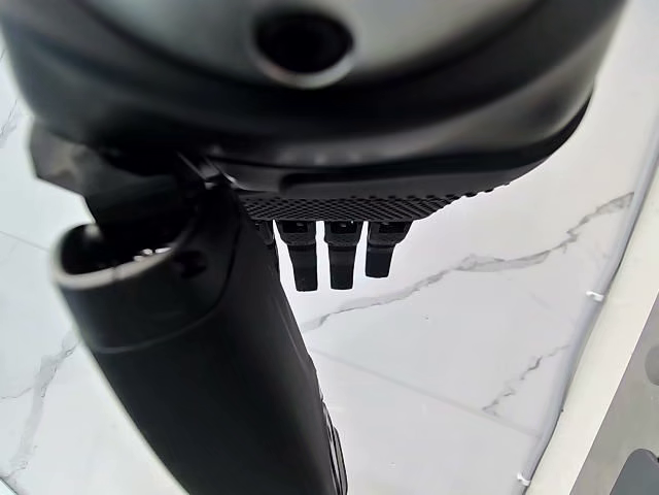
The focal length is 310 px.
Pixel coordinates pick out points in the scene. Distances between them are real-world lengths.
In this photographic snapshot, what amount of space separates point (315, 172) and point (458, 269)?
1.341ft

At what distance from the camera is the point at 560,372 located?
0.40 meters

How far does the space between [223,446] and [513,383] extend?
1.527 ft

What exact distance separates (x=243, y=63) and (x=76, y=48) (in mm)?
21

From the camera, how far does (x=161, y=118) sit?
0.05 metres

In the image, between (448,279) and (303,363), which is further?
(448,279)

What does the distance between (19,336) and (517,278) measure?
2.836ft

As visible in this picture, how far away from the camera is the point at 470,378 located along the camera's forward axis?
430 mm

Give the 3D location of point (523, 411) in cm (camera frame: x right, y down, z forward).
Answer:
(26.3, 20.6, 41.6)

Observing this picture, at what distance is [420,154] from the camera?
2.38 inches

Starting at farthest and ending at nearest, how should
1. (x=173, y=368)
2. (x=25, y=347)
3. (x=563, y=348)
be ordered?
(x=25, y=347) > (x=563, y=348) > (x=173, y=368)

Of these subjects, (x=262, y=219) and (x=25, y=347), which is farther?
(x=25, y=347)

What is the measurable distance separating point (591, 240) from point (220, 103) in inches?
19.16

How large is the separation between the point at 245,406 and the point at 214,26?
0.06 m

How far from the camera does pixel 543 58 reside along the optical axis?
0.04m

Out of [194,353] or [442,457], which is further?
[442,457]

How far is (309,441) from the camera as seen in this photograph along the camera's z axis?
0.245ft

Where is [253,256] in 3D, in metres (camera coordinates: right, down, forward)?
(-0.015, 0.000, 0.062)

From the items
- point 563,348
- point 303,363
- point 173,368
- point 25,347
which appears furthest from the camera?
point 25,347

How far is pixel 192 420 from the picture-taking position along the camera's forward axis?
0.187ft

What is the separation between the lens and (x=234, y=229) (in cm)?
5.9

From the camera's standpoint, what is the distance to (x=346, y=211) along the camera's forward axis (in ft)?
0.29

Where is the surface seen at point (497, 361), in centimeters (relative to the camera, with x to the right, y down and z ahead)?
(23.0, 13.9, 42.0)
